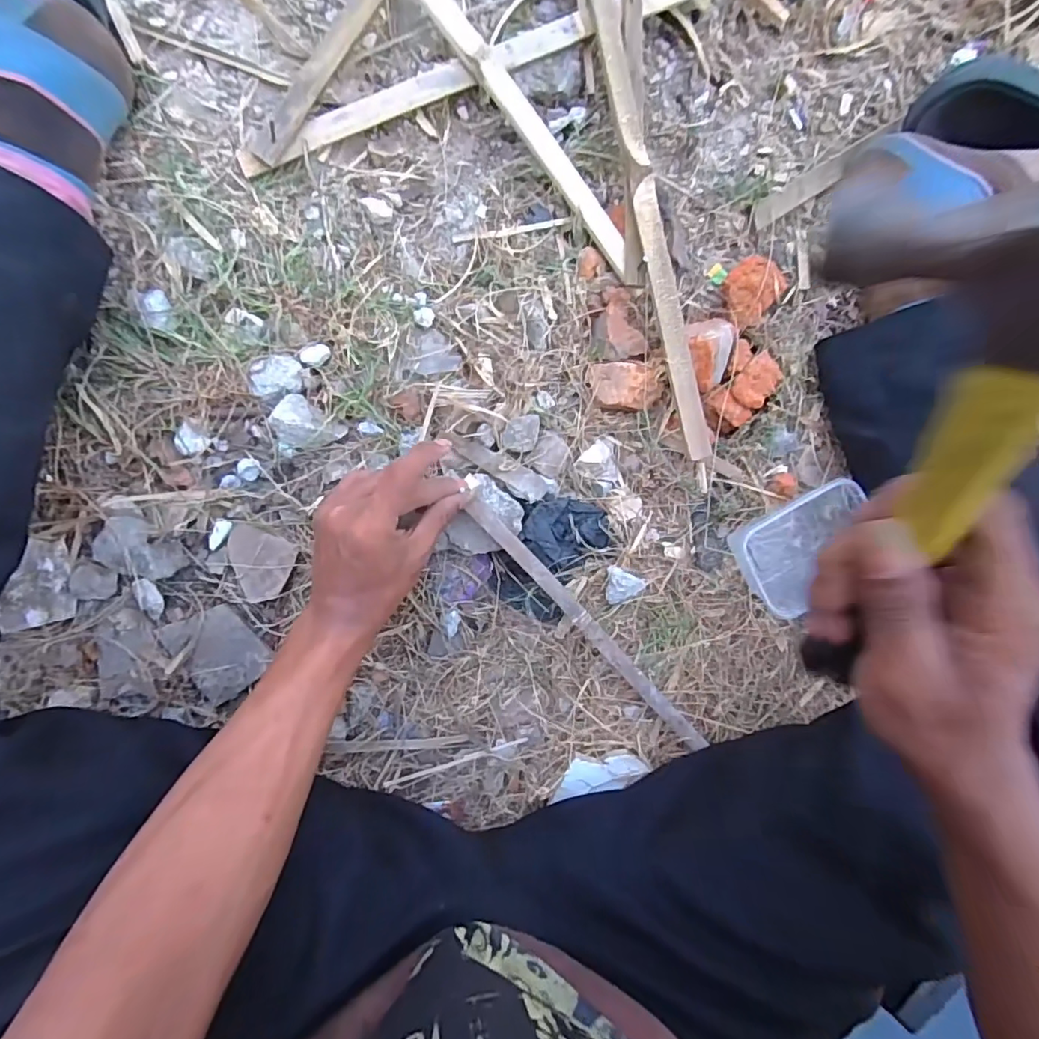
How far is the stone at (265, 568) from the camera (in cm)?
40.9
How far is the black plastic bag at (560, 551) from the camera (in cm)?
42.7
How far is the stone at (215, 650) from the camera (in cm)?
40.7
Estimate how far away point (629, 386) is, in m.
0.425
